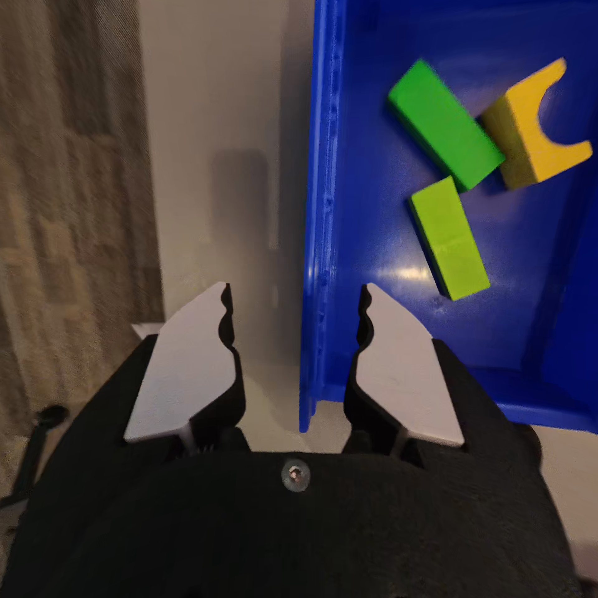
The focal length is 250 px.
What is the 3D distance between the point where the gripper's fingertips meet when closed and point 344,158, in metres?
0.13

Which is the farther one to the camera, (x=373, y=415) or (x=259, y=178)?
(x=259, y=178)

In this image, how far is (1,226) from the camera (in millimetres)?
1116

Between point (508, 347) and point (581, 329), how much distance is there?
46 millimetres

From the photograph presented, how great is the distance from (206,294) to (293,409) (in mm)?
199

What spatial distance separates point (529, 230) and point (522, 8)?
145 millimetres

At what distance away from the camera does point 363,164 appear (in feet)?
0.66

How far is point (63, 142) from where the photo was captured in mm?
985

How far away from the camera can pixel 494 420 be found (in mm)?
64

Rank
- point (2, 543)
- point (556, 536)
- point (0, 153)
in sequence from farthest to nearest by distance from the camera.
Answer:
1. point (0, 153)
2. point (2, 543)
3. point (556, 536)

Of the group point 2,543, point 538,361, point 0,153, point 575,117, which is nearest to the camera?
point 575,117

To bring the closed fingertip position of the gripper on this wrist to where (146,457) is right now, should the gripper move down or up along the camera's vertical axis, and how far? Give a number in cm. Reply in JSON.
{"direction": "down", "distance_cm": 4.3}

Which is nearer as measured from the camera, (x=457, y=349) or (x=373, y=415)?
(x=373, y=415)

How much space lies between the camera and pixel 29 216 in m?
1.08

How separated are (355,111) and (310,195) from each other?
12.5 centimetres

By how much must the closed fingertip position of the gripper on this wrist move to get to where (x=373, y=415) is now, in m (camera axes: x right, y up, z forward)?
(0.021, -0.039, -0.077)

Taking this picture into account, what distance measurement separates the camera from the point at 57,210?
1.06 m

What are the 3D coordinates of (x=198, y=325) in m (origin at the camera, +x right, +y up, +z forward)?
(-0.037, -0.010, 0.094)

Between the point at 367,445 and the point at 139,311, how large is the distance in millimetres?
1277

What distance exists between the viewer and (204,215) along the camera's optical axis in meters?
0.23

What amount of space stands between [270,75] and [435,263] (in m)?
0.20

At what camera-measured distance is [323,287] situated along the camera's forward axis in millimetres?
165

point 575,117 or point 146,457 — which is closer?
point 146,457

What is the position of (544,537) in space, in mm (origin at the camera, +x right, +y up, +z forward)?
(45, -43, 45)

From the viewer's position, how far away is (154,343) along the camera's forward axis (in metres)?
0.09

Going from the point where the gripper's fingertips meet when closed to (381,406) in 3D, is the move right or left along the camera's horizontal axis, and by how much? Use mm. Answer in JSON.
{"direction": "right", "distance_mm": 23}

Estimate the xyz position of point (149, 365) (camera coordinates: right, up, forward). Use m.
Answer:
(-0.046, -0.020, 0.077)
